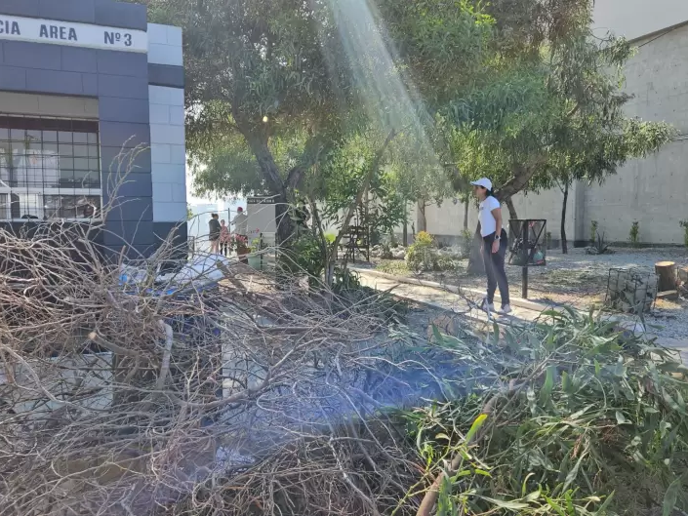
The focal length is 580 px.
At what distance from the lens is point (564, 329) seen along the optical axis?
3203 millimetres

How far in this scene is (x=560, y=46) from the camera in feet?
32.5

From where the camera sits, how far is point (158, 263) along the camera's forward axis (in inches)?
117

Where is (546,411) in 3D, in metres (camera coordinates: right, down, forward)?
(0.90, 0.68, 2.55)

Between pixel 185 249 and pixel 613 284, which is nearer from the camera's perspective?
pixel 185 249

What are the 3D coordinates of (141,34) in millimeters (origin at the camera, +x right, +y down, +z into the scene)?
(-2188, -2424, 6361)

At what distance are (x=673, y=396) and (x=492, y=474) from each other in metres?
0.95

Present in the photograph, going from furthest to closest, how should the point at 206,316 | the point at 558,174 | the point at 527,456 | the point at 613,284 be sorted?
the point at 558,174, the point at 613,284, the point at 206,316, the point at 527,456

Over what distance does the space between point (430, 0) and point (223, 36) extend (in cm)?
279

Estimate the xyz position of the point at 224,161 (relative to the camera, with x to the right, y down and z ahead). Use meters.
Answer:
(-3.50, -2.85, 17.22)

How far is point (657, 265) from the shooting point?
9.21 meters

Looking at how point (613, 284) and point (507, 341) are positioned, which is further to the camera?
point (613, 284)

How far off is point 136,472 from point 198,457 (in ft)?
1.16

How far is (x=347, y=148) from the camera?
11.7m

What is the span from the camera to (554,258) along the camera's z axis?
1717 cm

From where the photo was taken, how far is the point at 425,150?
8798 mm

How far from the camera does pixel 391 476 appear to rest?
2501 mm

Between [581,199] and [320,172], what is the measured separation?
15331 millimetres

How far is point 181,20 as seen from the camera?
799 cm

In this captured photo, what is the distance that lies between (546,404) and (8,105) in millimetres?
7382

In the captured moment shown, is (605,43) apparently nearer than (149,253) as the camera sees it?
No

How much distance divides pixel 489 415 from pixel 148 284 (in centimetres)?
175

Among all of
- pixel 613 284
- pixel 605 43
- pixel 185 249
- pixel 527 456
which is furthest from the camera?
pixel 605 43
